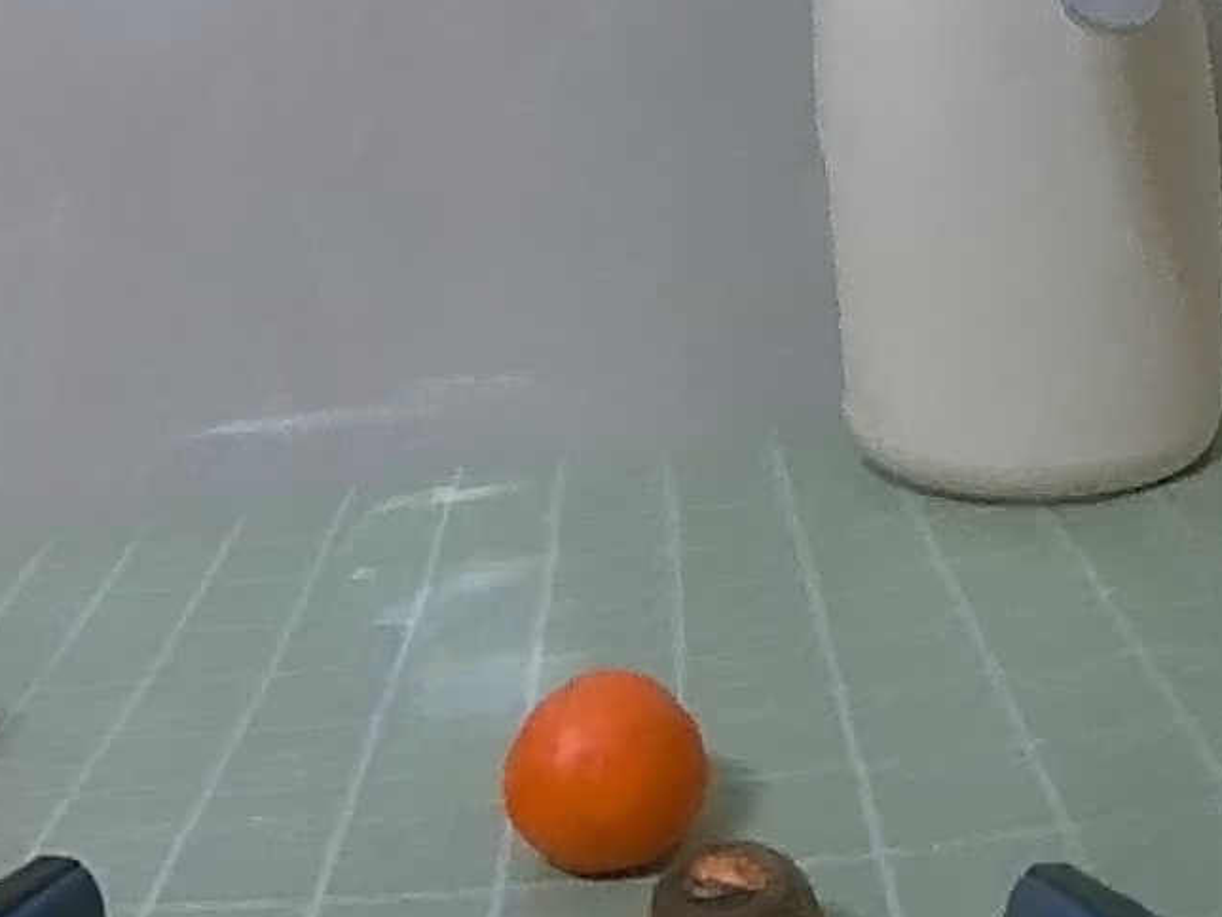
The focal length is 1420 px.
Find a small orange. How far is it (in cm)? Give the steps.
Location: (611, 771)
Edges: (535, 848), (680, 703)
Size in pixels = √((680 − 535)² + (848 − 703)²) = 205 px
True size ≈ 3.8 cm
Distance from the camera = focal length × true size / size in pixels = 1420 × 3.8 / 205 = 26.3 cm
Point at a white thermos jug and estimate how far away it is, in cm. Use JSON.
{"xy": [1012, 35], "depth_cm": 35.0}
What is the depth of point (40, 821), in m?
0.310
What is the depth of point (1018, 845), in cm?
25.1
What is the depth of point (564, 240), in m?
0.518
